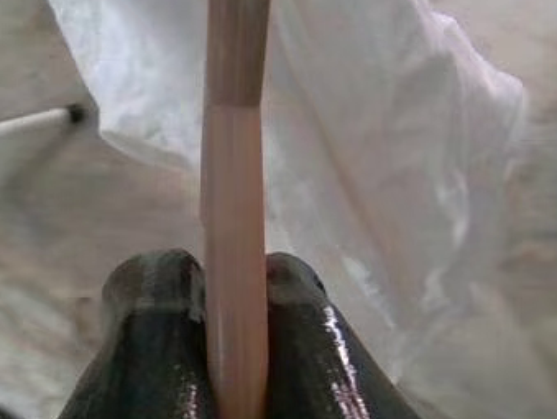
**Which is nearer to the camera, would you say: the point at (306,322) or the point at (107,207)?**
It's the point at (306,322).

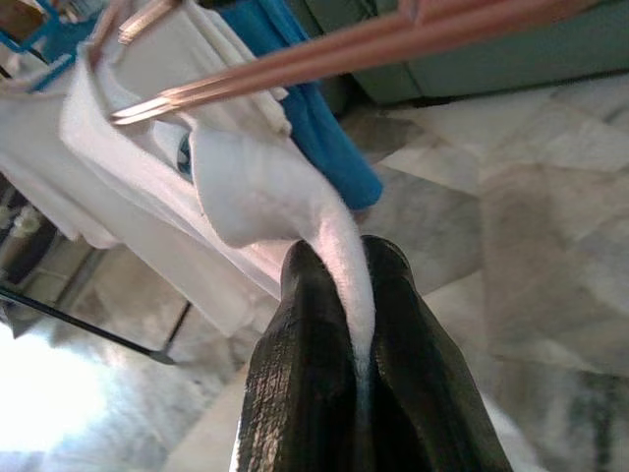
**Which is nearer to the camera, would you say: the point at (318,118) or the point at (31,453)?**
It's the point at (318,118).

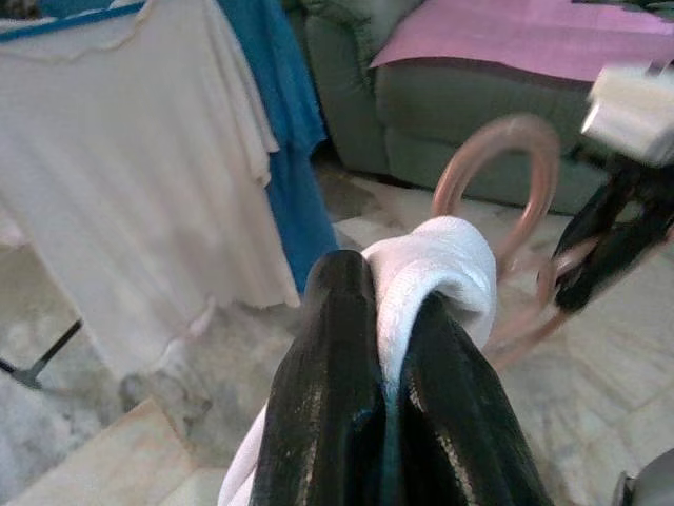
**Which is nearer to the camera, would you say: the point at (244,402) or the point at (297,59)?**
It's the point at (297,59).

